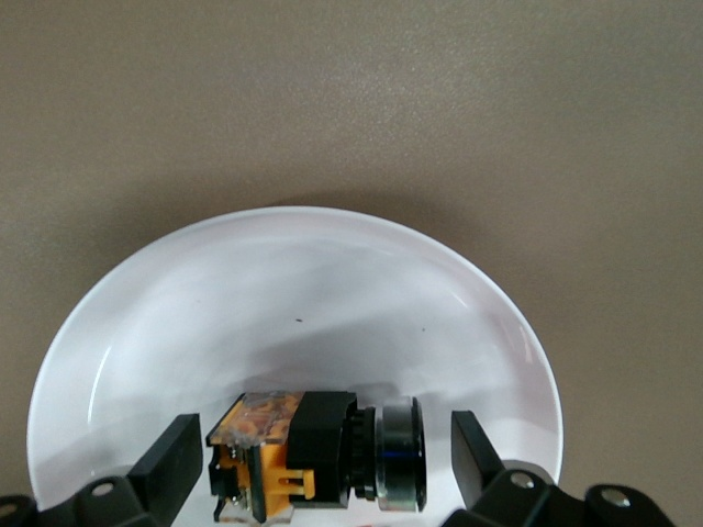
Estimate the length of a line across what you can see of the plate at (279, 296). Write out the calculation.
True span ~ 17.0 cm
Edges: (42, 367), (549, 367)
Span in pixels = 549 - 42 = 507 px
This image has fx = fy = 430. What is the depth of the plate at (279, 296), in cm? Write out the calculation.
Distance from the camera = focal length * true span / span in pixels = 430 * 17.0 / 507 = 14.4 cm
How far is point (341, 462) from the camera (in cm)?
13.0
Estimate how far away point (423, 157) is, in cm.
14.6
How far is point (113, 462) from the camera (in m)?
0.160
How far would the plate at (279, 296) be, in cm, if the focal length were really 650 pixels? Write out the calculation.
Distance from the camera = focal length * true span / span in pixels = 650 * 17.0 / 507 = 21.8 cm
